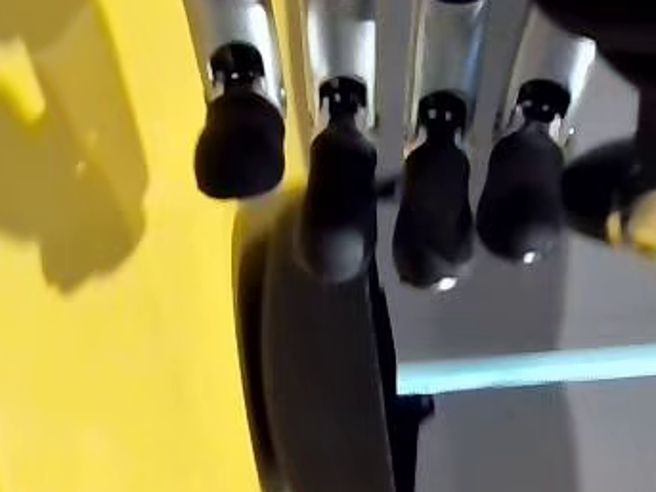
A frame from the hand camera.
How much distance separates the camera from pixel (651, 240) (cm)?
approximately 9.5 cm
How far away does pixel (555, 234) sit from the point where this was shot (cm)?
approximately 10.7 cm
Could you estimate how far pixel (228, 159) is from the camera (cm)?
approximately 11.4 cm
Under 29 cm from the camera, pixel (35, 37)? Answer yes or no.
yes
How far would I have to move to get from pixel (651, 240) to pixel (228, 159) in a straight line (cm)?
approximately 7.6 cm
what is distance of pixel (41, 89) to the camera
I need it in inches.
approximately 6.2 in
